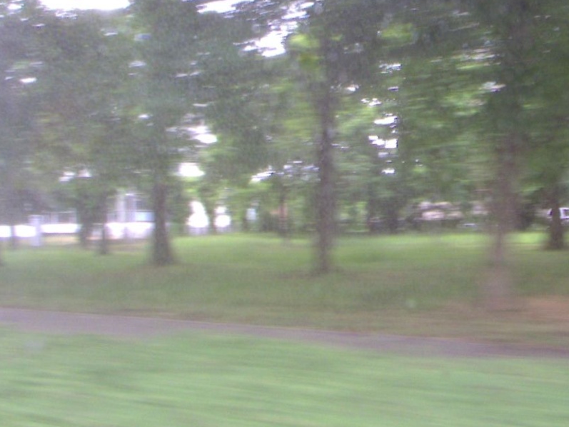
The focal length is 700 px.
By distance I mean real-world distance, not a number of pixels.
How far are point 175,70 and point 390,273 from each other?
7948 mm

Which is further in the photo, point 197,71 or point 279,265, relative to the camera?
point 279,265

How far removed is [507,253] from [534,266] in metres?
5.61

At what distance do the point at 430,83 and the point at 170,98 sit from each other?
4799mm

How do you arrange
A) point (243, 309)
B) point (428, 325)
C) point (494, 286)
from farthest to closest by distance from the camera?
point (243, 309) → point (494, 286) → point (428, 325)

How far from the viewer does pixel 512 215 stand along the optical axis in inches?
352

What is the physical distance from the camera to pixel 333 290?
1206 centimetres

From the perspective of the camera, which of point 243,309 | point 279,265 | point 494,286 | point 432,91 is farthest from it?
point 279,265

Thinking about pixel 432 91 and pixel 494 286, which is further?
pixel 432 91

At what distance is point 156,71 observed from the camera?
8266 millimetres

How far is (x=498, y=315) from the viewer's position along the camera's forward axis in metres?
8.62

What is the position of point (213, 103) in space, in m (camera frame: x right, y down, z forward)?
(-0.79, -1.21, 8.36)

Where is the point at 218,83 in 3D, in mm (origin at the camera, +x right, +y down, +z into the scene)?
(-796, -1578, 9122)

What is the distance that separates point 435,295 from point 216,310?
3.23 m

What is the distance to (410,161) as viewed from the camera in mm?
13132

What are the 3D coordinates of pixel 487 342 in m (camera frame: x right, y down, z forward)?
(2.23, 1.35, 7.40)

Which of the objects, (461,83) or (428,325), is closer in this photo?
(428,325)

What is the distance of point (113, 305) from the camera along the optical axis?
1172 cm

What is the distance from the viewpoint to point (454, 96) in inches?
517

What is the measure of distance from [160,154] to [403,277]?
7.16 meters

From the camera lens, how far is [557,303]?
346 inches

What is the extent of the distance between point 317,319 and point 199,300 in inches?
127

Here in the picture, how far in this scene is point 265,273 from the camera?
15965 millimetres
